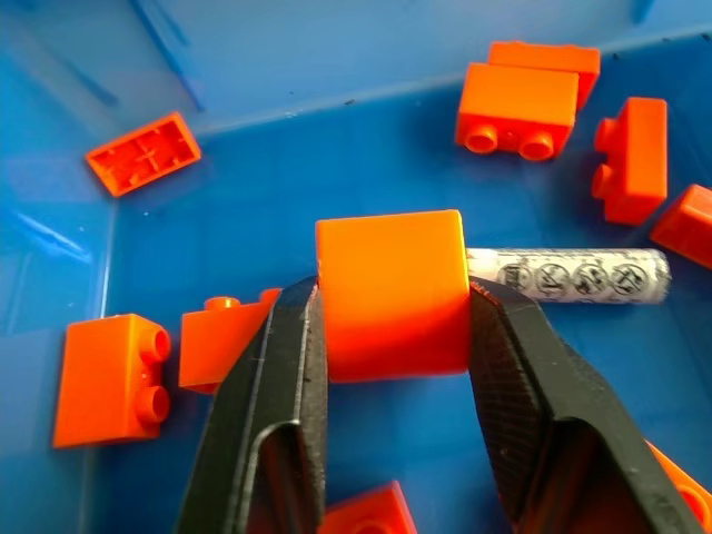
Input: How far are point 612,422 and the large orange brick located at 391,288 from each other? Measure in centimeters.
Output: 4.5
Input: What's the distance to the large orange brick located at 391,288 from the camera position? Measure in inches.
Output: 3.6
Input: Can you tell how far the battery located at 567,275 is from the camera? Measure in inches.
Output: 4.5
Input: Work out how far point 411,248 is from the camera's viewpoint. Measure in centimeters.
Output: 9.2
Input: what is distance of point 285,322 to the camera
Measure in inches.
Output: 3.0
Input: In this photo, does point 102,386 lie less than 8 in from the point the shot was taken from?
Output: Yes.
